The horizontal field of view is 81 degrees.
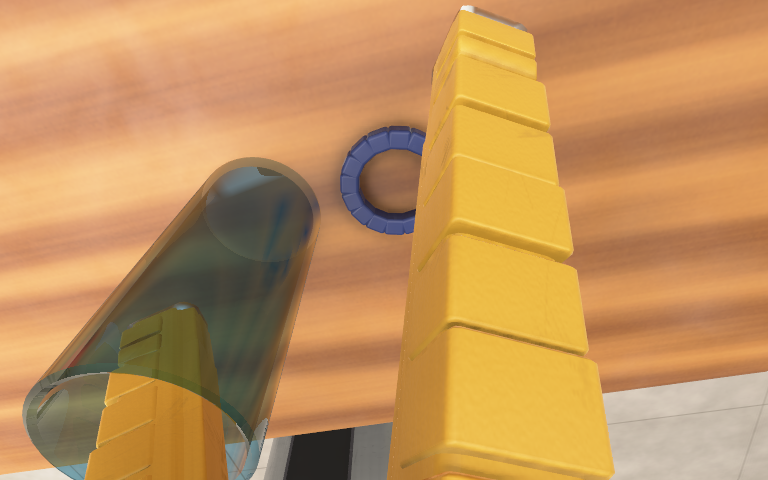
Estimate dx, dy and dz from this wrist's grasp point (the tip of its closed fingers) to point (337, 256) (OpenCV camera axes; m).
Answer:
(-0.022, -0.005, 0.076)

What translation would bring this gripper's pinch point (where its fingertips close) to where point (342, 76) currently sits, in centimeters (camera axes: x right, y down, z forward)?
(-1.6, -7.6, 3.2)

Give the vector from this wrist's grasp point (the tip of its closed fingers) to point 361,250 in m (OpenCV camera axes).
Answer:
(-0.010, -0.008, 0.074)

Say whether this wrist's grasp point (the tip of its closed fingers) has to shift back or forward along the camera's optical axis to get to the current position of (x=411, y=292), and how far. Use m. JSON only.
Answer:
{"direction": "back", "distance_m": 0.074}

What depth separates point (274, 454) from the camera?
2.905 feet

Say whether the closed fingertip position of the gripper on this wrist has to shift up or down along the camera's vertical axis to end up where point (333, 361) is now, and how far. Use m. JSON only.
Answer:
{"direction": "down", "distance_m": 0.056}

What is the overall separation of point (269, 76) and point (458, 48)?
0.112 metres

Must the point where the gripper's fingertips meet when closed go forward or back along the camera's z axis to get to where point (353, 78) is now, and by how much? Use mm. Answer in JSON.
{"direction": "forward", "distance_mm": 32}

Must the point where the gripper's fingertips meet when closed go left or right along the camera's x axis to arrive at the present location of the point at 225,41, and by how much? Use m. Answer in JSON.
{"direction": "left", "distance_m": 0.058}

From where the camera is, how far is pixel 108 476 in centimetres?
9.0

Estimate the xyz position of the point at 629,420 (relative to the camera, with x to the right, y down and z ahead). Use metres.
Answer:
(0.816, 0.600, 1.491)

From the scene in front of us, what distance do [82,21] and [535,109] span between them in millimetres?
172

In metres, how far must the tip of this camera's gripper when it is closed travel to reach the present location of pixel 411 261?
0.064

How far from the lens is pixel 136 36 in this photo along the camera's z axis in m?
0.166

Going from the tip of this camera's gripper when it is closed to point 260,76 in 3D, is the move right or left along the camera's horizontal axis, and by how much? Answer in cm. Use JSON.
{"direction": "left", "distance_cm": 4.7}

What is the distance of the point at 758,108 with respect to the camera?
177 mm

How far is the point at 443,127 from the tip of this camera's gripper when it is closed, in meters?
0.076

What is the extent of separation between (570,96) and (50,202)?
229 millimetres

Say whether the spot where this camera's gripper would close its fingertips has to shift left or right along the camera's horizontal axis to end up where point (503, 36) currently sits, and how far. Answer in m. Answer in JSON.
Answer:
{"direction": "right", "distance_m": 0.024}

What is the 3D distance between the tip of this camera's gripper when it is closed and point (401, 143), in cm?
6.4
